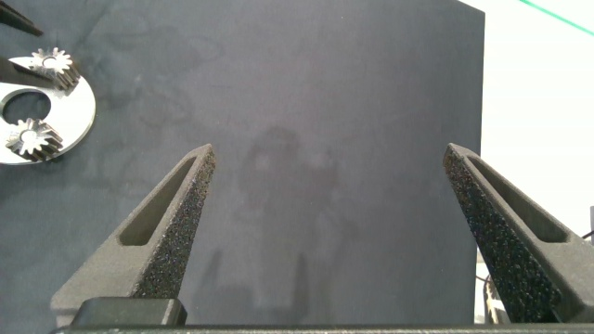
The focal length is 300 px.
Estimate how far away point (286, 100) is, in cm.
44.0
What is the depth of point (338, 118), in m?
0.45
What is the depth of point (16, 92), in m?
0.36
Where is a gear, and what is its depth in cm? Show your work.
Pixel: (33, 142)
Endpoints: (26, 158), (44, 122)
Size in the image = sqrt((44 - 26)^2 + (158 - 122)^2) = 40 px
Physical size ≈ 4.3 cm
Depth = focal length * physical size / size in the image = 300 * 4.3 / 40 = 32.2 cm
